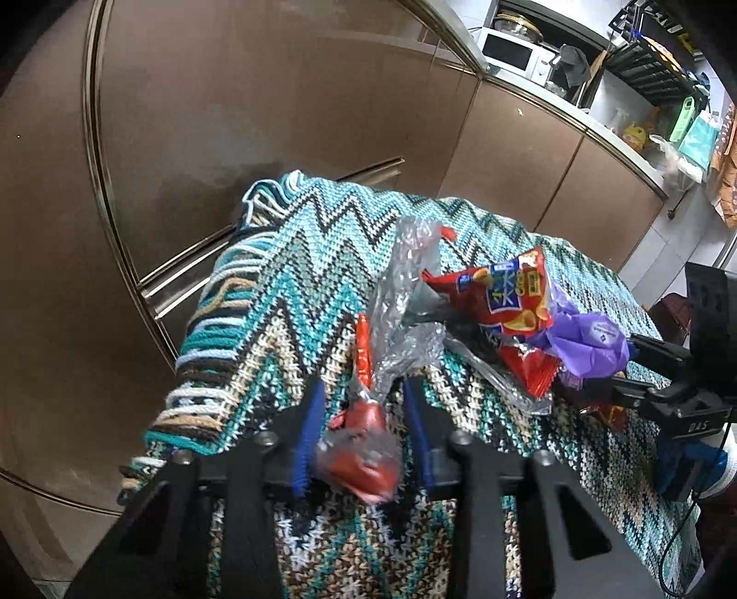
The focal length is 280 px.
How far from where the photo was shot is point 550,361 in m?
0.127

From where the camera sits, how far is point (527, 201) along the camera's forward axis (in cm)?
94.5

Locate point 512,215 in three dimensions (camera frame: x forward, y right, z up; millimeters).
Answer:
(1015, 611, 395)

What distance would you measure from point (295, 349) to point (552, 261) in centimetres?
31.5

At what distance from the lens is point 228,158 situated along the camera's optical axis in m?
0.202

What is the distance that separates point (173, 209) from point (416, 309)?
204 millimetres

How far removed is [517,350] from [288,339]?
12.0cm

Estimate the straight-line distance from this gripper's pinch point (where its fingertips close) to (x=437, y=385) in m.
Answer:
0.041

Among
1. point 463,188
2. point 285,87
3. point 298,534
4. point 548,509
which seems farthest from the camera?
point 463,188

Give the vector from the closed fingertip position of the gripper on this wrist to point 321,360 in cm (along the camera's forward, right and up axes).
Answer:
(0.6, -2.1, 1.0)

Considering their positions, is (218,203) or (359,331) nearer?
(359,331)

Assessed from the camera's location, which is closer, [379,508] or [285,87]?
[379,508]

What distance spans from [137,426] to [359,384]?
32.6cm

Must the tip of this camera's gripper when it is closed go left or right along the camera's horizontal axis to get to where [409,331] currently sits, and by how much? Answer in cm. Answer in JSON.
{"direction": "right", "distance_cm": 2.2}

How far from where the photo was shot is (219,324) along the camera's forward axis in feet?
0.437

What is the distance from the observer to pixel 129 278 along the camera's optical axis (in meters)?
0.169

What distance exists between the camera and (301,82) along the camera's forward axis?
8.26 inches

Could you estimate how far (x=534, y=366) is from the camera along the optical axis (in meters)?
0.131

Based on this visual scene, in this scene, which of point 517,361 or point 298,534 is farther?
point 517,361

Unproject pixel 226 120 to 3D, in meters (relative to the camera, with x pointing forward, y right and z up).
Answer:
(0.173, -0.114, 0.156)

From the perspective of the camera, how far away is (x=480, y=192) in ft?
3.393

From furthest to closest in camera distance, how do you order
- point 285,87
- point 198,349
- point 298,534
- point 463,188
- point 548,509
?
1. point 463,188
2. point 285,87
3. point 198,349
4. point 298,534
5. point 548,509

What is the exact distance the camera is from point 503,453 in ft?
0.232

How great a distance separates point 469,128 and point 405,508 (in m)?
1.188

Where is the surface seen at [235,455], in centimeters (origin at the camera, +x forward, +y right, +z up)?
(6.7, -3.7, -4.1)

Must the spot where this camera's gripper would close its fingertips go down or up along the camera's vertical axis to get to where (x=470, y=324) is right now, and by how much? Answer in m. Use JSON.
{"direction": "up", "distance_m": 0.027}

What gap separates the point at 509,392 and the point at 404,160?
58.6 centimetres
